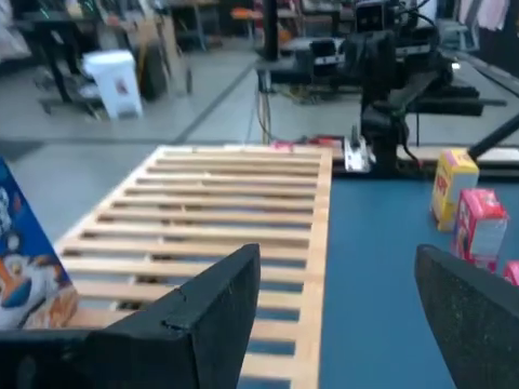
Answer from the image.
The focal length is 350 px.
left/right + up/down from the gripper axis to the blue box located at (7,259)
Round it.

19 cm to the left, then 5 cm down

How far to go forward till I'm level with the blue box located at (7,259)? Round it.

8 cm

